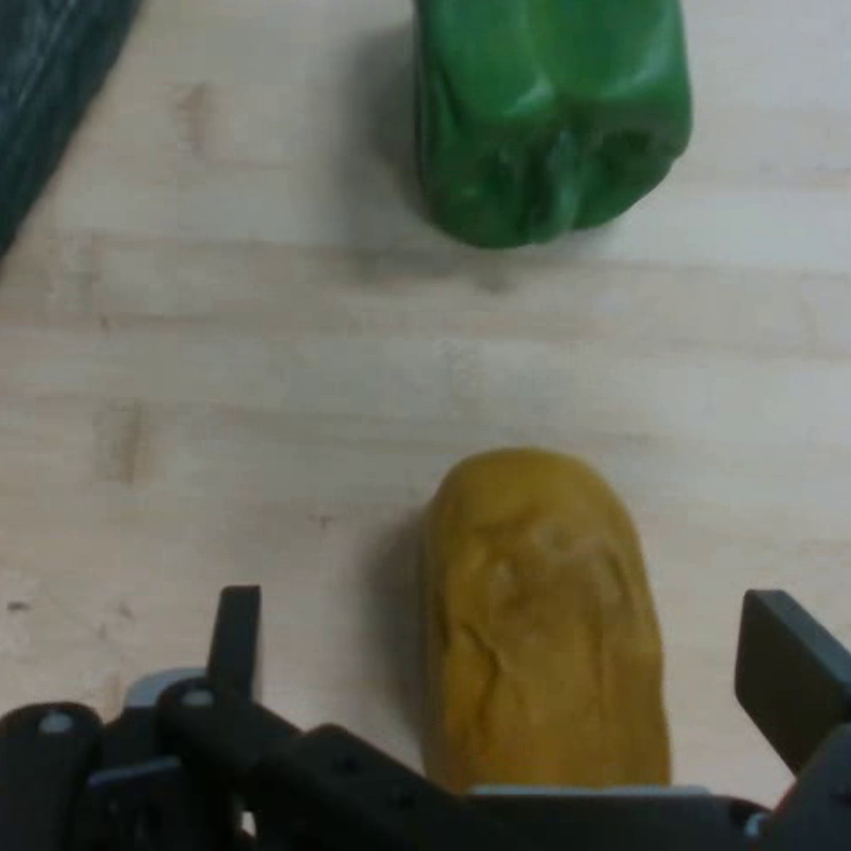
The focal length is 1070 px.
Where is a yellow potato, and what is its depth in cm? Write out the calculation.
Position in the image: (543, 612)
Endpoints: (424, 622), (656, 617)
Apparent size = sqrt((656 - 424)**2 + (622 - 617)**2) = 232 px
True size ~ 4.7 cm
Depth = focal length * true size / apparent size = 1070 * 4.7 / 232 = 21.7 cm
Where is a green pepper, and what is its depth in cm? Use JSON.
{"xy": [550, 109], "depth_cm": 23.4}
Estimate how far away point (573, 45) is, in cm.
23.5
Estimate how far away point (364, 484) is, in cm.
27.7
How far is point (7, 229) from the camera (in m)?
0.279
